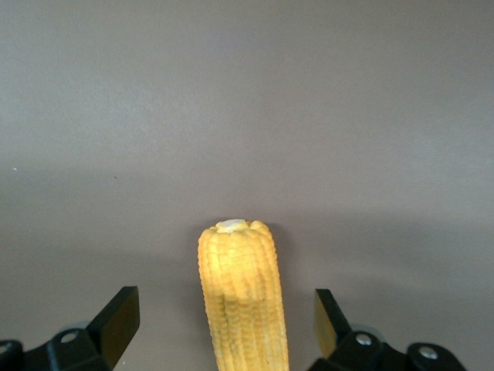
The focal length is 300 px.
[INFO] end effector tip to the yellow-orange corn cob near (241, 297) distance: 18 millimetres.
